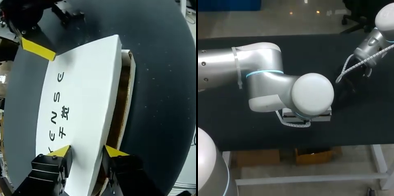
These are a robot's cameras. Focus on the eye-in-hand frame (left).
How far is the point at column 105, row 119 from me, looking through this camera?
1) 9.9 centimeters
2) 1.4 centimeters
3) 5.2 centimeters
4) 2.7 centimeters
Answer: 1)
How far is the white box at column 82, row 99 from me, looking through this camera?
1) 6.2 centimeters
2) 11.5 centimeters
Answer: 2)
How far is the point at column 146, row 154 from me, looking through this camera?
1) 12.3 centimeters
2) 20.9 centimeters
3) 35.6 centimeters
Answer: 1)
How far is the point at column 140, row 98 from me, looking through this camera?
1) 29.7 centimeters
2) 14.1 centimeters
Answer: 2)
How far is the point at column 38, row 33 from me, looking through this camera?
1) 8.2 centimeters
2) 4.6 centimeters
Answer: 1)
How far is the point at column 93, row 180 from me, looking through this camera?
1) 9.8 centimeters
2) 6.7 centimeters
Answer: 1)
